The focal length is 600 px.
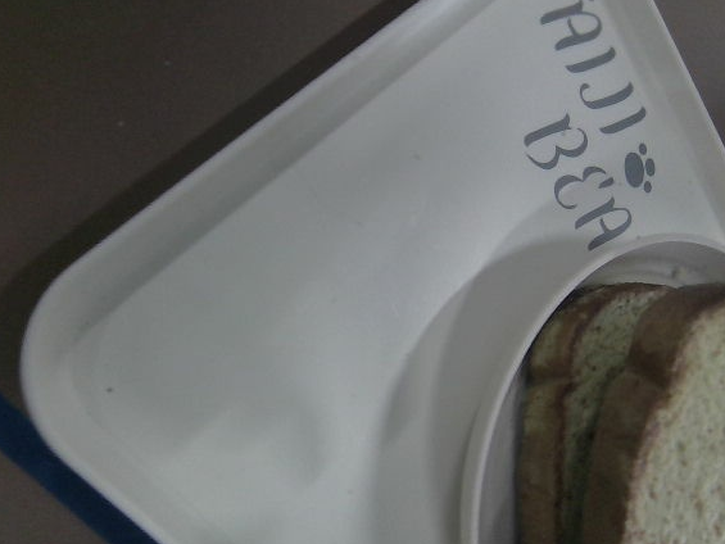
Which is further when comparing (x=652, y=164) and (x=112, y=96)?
(x=652, y=164)

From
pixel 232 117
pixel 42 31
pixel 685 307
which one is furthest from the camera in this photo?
pixel 685 307

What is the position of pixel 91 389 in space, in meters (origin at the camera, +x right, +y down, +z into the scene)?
(-0.069, 0.030, 0.155)

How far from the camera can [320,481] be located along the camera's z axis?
18.3 centimetres

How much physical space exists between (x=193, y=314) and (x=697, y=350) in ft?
0.52

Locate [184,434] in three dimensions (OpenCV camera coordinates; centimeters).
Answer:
(-4.9, 4.5, 16.5)

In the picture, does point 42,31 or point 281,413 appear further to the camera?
point 281,413

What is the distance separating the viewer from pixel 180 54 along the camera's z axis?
0.17 metres

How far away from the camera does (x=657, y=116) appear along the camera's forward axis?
0.842 feet

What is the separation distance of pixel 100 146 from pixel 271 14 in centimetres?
6.4

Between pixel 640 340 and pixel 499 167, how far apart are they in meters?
0.08

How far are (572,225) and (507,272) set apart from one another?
0.04 m

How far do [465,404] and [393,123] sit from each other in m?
0.10

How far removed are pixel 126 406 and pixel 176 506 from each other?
0.101 ft

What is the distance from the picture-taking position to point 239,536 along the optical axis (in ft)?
0.56

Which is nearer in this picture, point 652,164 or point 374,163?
point 374,163

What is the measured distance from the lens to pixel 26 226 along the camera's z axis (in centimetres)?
15.1

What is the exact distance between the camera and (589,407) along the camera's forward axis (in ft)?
0.67

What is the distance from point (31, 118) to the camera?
0.15 meters

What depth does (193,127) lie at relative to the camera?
0.17 metres

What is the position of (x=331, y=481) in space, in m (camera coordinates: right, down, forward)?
(-0.010, 0.065, 0.185)

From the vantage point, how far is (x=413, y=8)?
7.86 inches

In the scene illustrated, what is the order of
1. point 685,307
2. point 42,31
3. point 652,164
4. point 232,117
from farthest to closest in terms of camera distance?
1. point 652,164
2. point 685,307
3. point 232,117
4. point 42,31
